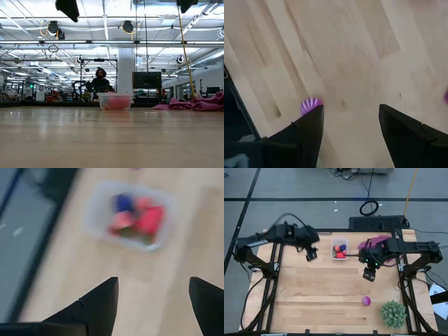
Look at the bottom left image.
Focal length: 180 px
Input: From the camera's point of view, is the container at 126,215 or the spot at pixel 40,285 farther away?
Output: The spot at pixel 40,285, I'd say.
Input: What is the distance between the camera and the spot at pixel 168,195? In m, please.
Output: Looks like 0.407 m.
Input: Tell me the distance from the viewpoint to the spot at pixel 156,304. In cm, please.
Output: Estimated at 36.5 cm.
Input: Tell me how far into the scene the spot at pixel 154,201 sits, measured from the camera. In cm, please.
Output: 37.7 cm, roughly.
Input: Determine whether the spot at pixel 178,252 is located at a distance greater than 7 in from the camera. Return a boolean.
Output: true
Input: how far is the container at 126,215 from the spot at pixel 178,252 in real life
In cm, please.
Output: Close to 13.6 cm.
